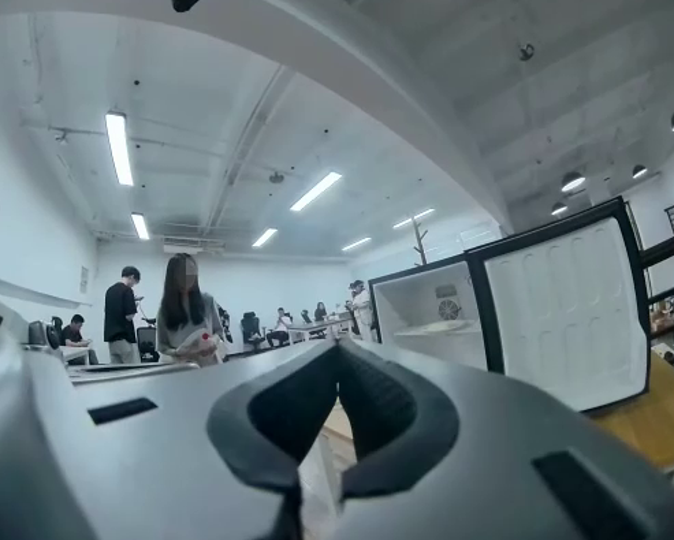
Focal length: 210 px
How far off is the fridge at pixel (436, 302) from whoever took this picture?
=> roughly 0.77 m
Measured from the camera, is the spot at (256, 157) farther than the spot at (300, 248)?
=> no
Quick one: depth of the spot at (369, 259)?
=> roughly 6.20 m
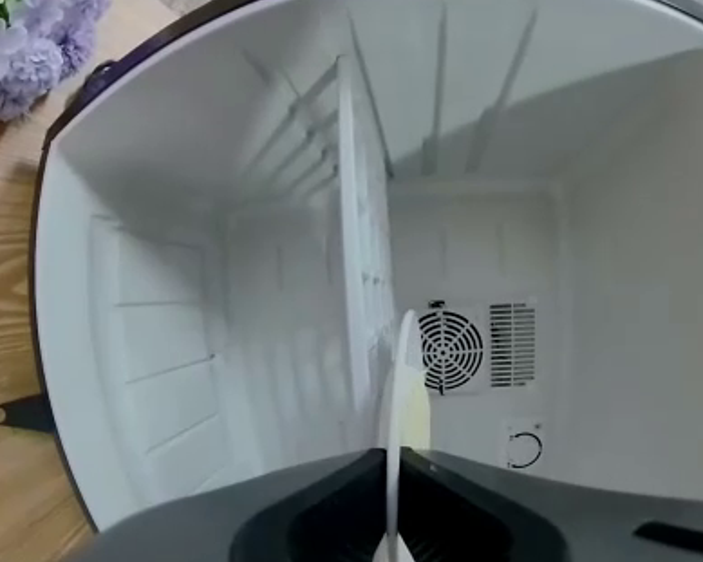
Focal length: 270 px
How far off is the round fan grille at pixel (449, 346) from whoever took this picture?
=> roughly 0.25 m
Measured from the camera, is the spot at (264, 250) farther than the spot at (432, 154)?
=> yes
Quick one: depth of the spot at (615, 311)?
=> roughly 0.16 m
